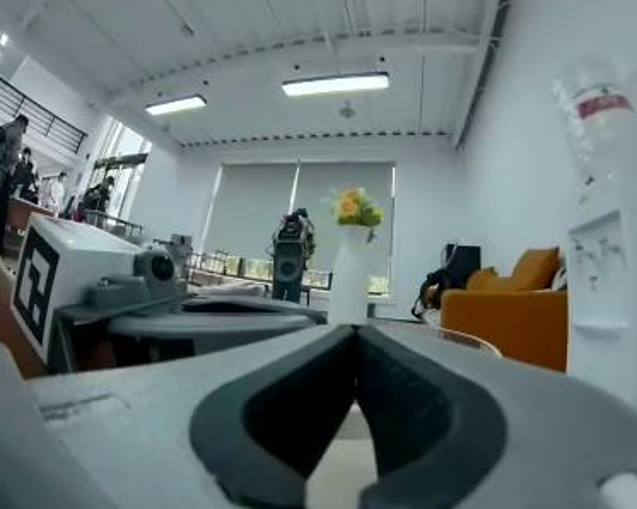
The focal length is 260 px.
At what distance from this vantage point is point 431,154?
3.665 meters

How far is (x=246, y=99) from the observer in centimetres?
337.3

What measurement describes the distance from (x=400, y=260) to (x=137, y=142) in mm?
6498

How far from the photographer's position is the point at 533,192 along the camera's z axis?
52.62 inches

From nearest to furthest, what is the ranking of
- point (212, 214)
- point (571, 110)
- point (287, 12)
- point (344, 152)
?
point (571, 110) < point (287, 12) < point (344, 152) < point (212, 214)

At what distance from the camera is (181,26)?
202.3 centimetres

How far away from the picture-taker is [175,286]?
0.182 meters

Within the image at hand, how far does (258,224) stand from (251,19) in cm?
319.3

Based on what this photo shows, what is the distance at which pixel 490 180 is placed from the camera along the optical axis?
2195 mm

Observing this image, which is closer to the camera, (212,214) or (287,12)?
(287,12)

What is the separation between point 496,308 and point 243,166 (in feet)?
15.966

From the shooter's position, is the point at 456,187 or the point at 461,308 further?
the point at 456,187

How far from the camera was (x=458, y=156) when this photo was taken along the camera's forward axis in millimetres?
3499

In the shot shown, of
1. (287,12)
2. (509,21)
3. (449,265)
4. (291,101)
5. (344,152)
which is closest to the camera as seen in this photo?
(509,21)

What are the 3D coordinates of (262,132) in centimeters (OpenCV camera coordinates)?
(-108.0, -215.8, 431.4)

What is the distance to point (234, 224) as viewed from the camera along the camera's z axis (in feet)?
15.439

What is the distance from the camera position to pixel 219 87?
3.130 meters

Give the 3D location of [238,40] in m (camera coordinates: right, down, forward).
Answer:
(-1.004, -2.317, 2.242)

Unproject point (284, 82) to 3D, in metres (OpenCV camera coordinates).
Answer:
(-0.437, -1.859, 2.449)

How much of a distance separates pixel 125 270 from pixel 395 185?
4.056 m

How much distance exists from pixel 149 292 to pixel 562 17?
1.874 meters

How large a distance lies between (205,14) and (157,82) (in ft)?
5.044

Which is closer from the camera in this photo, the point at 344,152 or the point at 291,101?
the point at 291,101
